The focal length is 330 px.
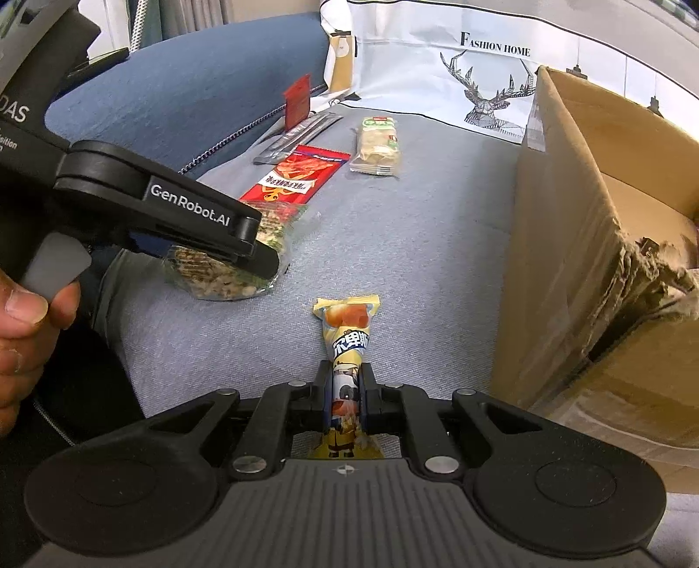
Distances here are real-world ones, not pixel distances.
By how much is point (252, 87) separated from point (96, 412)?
360 millimetres

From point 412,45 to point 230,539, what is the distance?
645 millimetres

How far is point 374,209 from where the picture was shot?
271 mm

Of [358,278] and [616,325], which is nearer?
[616,325]

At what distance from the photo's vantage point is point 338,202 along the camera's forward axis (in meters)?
0.278

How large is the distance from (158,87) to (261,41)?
0.180 meters

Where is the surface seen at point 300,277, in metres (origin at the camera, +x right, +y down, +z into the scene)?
(-0.032, -0.010, 0.221)

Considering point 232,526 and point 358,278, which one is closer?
point 232,526

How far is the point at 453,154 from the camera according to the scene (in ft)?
1.112

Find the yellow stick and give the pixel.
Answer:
[347, 349]

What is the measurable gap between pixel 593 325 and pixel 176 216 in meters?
0.134

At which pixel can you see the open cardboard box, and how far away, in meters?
[581, 244], 0.083 meters

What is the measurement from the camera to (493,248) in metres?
0.241

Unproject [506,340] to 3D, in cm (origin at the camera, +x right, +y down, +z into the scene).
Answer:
(8.9, 2.7, 16.6)

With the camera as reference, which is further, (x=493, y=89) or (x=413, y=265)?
(x=493, y=89)

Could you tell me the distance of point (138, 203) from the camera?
8.9 centimetres

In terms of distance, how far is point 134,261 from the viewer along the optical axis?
228mm

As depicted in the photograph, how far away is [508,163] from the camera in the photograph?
33.1cm

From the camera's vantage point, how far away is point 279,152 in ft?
1.112
